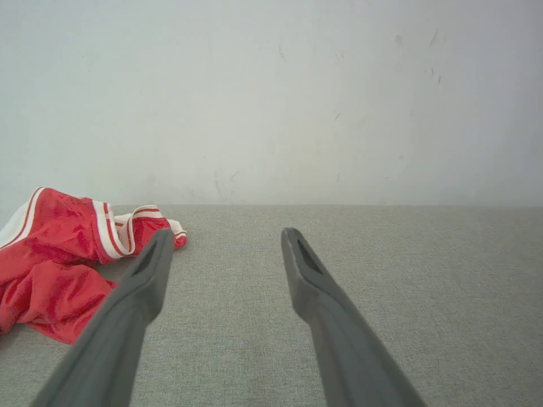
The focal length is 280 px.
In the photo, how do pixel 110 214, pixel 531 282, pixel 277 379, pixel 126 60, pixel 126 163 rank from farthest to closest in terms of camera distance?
pixel 126 163, pixel 126 60, pixel 531 282, pixel 110 214, pixel 277 379

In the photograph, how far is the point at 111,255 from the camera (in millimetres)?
267

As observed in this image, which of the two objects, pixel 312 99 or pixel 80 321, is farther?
pixel 312 99

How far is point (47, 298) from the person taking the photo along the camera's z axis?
0.699 ft

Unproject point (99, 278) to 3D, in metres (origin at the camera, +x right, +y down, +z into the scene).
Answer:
(-0.161, 0.071, 0.246)

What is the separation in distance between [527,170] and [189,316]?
0.794 metres

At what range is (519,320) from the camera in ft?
0.945

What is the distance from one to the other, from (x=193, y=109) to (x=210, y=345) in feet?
1.385

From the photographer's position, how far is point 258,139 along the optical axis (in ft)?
1.849

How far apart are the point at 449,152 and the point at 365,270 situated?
0.439 meters

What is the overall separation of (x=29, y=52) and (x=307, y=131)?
0.528 meters

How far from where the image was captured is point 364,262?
347mm

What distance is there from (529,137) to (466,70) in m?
0.227

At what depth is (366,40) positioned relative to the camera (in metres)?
0.495

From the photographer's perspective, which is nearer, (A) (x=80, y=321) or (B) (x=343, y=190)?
(A) (x=80, y=321)

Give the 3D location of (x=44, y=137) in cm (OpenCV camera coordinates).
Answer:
(-45.4, -13.4, 50.3)

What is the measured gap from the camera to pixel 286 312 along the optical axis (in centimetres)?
27.2

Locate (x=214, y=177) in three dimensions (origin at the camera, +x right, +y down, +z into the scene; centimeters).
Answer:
(-12.4, -5.5, 59.5)

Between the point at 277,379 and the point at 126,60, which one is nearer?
the point at 277,379

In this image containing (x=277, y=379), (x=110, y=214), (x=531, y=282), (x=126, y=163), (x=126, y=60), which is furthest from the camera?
(x=126, y=163)

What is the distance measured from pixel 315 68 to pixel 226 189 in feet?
0.976

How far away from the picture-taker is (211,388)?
20.9 cm

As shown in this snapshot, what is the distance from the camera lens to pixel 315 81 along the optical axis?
1.706 feet
